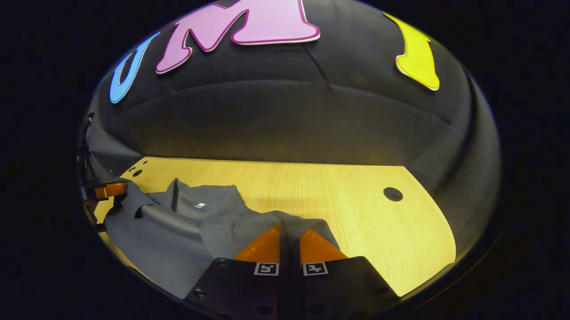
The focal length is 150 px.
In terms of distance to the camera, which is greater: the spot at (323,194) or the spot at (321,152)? the spot at (321,152)
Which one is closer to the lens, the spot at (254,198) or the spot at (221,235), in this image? the spot at (221,235)
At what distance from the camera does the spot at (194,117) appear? 27.3 centimetres
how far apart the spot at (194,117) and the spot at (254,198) 25.7 centimetres
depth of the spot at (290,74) 20.3 centimetres
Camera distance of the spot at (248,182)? 31.9 centimetres
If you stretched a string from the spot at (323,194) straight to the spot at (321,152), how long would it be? 12.0 centimetres
